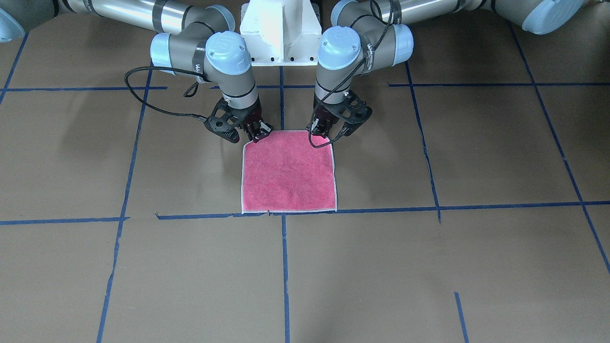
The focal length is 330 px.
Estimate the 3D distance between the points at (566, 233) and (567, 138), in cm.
29.8
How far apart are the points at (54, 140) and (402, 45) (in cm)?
91.4
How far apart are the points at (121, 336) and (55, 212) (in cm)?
35.3
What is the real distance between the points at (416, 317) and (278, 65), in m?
0.789
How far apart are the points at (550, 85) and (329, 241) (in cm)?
88.0
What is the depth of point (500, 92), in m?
1.024
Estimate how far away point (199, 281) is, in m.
0.759
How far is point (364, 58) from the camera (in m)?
0.626
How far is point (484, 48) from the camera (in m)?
1.090
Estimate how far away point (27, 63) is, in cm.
98.4
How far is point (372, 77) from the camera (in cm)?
101.9
